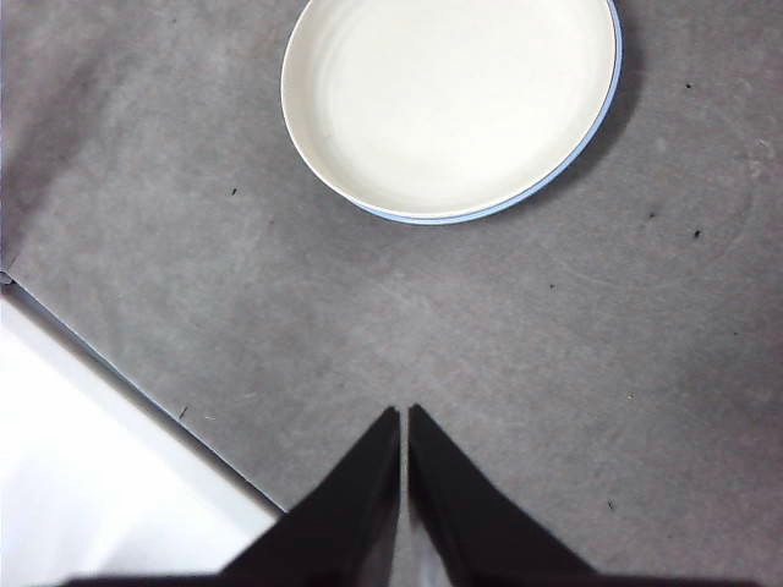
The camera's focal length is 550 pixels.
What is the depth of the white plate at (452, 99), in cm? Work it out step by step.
True span: about 19.6 cm
Opposite edges: (283, 112), (607, 112)
Apparent span = 607 - 283 = 324 px
Distance = focal length * true span / apparent span = 550 * 19.6 / 324 = 33.3 cm
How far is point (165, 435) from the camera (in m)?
0.367
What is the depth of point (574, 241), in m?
0.313
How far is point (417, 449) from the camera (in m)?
0.099
